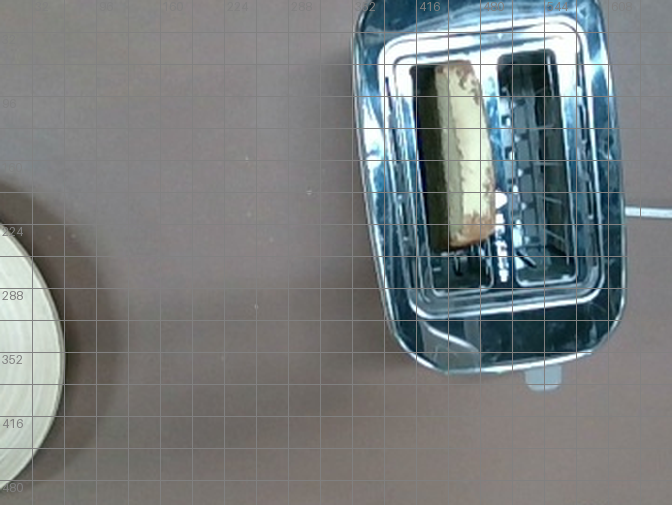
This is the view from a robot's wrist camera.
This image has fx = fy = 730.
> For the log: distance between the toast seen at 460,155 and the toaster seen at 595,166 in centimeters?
9.2
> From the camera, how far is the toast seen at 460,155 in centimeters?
39.7
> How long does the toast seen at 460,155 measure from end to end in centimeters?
10.1
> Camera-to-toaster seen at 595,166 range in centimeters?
43.5
